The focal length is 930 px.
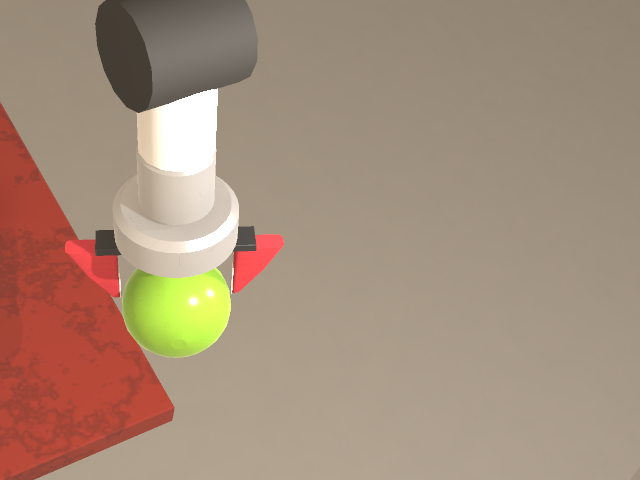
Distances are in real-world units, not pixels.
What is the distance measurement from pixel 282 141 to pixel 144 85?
189.4 centimetres

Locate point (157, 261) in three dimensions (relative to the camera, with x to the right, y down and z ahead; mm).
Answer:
(-95, 13, 544)

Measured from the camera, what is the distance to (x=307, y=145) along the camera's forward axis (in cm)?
235.0

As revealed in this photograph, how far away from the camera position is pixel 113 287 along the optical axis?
0.603 metres

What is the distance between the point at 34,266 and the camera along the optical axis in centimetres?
100.2

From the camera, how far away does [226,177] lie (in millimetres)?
2217

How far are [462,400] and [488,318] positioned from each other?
24.1 cm

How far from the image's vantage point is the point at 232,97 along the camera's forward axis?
2407 millimetres

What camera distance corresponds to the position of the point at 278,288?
2.035m

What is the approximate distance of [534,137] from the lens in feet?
8.428

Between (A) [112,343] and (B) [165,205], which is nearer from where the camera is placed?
(B) [165,205]

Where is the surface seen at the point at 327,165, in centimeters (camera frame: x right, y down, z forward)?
(1.9, -18.6, 231.9)

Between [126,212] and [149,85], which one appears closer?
[149,85]

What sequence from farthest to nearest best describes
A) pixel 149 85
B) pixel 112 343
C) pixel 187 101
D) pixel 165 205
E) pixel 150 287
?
pixel 112 343
pixel 150 287
pixel 165 205
pixel 187 101
pixel 149 85

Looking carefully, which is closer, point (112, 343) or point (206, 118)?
point (206, 118)

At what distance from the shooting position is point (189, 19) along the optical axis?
45.3 centimetres

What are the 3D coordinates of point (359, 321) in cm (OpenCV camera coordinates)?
(8.6, 17.8, 202.4)

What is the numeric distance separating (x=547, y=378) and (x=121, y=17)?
1.743m

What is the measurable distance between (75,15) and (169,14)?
85.54 inches

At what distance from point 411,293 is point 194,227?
1.591 m

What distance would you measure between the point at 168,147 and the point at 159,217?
0.055 m

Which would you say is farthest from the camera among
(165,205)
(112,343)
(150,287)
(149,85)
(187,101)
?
(112,343)

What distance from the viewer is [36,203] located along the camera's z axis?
1058mm
